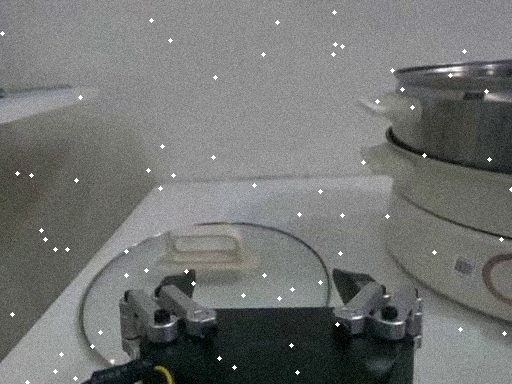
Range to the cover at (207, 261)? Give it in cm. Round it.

The cover at (207, 261) has a depth from the camera of 38 cm.

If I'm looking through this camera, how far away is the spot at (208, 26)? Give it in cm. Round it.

The depth at the spot at (208, 26) is 63 cm.

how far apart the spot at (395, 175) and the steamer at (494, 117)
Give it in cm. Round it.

The steamer at (494, 117) lies at a distance from the spot at (395, 175) of about 11 cm.

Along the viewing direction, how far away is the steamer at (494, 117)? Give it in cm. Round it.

In this image, the depth of the steamer at (494, 117) is roughly 27 cm.

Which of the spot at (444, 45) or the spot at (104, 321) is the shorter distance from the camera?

Looking at the spot at (444, 45) and the spot at (104, 321), the camera sits closer to the spot at (104, 321).

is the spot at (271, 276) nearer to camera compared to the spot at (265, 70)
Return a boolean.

true

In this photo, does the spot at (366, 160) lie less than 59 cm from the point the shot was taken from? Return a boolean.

true

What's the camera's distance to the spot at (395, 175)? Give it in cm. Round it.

Relative to the camera, the spot at (395, 175) sits at a depth of 36 cm.

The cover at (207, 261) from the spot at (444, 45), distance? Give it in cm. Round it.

Straight-line distance, the cover at (207, 261) to the spot at (444, 45): 58 cm.

